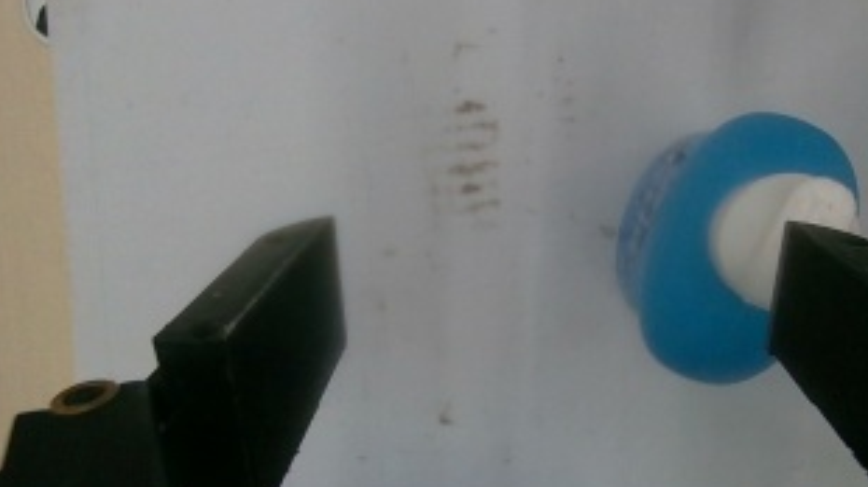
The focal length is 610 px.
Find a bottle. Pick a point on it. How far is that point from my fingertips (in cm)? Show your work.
Where the fingertips would meet: pixel (548, 276), depth ≈ 11.4 cm
Bottle: pixel (726, 264), depth ≈ 15.2 cm
Forward = object depth - fingertip depth = 15.2 - 11.4 = 3.8 cm
Right of the fingertips ≈ 4.8 cm
Down from the fingertips ≈ 0.0 cm
Straight-line distance = √(forward² + right² + down²) = √(3.8² + 4.8² + 0.0²) = 6.1 cm
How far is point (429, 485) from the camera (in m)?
0.36
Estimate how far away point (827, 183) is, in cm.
12.9
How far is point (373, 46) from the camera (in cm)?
34.7
